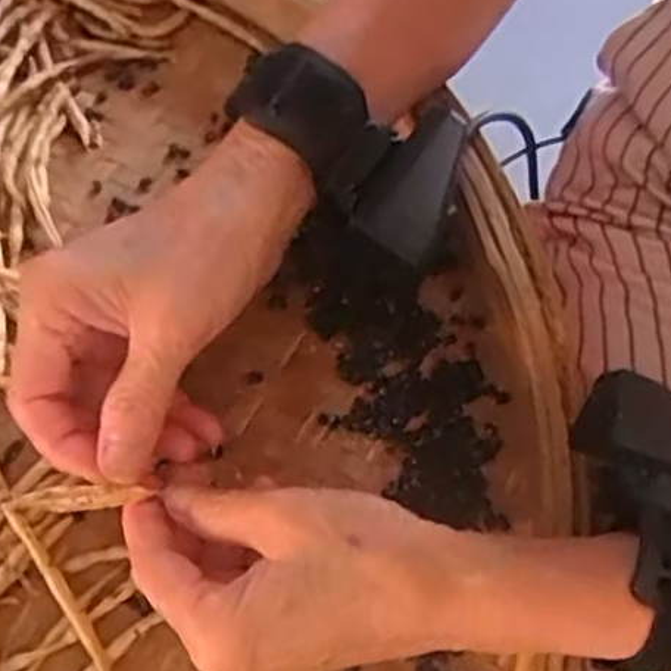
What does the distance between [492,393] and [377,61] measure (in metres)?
0.14

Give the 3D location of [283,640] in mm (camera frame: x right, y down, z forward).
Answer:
(-16, 91, 276)

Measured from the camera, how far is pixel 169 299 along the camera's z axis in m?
0.31

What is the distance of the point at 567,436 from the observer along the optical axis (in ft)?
1.15

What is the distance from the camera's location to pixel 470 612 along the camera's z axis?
0.906 ft

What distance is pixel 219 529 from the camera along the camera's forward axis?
0.31 metres

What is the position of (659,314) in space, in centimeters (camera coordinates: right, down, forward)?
(13.3, -0.9, 38.8)

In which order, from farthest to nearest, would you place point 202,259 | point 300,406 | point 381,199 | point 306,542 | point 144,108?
point 144,108 → point 300,406 → point 381,199 → point 202,259 → point 306,542

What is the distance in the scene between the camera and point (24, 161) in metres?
0.41

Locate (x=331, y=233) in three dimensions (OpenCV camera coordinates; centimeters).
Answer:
(-0.2, -4.3, 39.8)

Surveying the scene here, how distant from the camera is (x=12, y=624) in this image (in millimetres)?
344

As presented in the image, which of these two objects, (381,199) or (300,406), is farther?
(300,406)

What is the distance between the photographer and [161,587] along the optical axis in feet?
0.96

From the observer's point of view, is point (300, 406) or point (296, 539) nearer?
point (296, 539)

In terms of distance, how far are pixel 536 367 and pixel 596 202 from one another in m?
0.11

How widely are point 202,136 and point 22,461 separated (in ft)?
0.55

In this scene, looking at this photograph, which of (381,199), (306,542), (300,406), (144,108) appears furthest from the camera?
(144,108)

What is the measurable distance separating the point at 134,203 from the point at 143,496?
0.15 m

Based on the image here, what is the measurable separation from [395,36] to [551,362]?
136 millimetres

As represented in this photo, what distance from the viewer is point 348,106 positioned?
347mm

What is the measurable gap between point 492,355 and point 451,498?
6.5 centimetres

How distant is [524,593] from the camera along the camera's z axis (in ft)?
0.90

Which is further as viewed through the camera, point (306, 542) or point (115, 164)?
point (115, 164)
